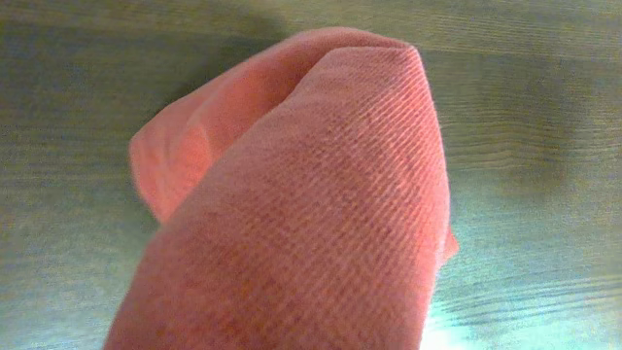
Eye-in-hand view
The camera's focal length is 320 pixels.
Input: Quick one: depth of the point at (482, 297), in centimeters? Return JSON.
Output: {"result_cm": 31.8}
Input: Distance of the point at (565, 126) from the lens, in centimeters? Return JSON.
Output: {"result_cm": 32.4}
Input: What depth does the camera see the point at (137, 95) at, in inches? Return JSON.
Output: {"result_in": 8.3}
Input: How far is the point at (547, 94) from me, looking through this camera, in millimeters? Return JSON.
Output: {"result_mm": 312}
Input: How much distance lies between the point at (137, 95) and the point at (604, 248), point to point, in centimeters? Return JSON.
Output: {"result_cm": 50.0}
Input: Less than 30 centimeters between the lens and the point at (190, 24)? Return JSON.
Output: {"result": true}
